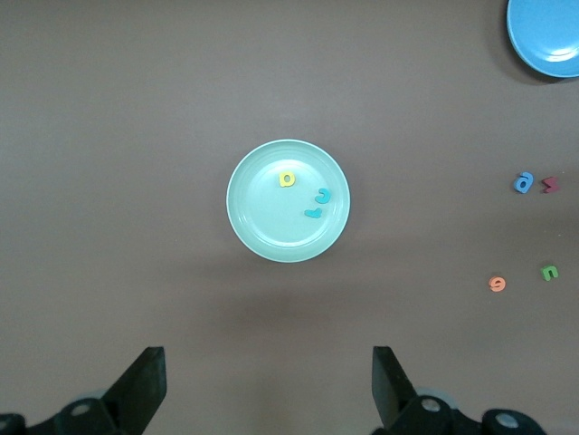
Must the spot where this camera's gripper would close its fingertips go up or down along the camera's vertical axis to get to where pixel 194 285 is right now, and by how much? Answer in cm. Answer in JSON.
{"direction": "down", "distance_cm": 4.7}

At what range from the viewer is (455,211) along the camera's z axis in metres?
0.596

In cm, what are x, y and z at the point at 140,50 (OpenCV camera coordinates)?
(-24.0, -27.0, 54.9)

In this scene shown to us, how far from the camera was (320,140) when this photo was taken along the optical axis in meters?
0.575

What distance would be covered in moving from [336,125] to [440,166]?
0.186 meters

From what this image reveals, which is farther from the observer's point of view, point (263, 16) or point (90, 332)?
point (90, 332)

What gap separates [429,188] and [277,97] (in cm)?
29.4

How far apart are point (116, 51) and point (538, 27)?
2.191 feet

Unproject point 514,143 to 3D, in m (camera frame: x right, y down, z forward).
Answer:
(0.372, -0.130, 0.582)

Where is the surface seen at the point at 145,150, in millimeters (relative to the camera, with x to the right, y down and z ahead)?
(-240, -115, 571)

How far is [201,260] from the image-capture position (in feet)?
1.964

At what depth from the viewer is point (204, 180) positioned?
0.580 meters

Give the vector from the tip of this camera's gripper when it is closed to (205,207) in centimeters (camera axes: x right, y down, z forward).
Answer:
(-13.4, -8.5, 42.2)

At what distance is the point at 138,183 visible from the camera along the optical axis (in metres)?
0.578

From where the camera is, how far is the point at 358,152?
1.899 ft

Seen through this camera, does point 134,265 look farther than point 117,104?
Yes

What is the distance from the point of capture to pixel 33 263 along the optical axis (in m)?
0.593

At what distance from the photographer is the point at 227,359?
624mm

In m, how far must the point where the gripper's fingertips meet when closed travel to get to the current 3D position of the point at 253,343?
0.485

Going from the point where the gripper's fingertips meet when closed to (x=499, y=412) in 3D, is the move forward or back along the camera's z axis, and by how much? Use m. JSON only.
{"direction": "back", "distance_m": 0.064}

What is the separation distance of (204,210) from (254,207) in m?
0.086

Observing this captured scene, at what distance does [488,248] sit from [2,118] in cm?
83.6

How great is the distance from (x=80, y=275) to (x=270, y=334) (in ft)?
1.126

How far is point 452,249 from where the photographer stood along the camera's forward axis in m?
0.605
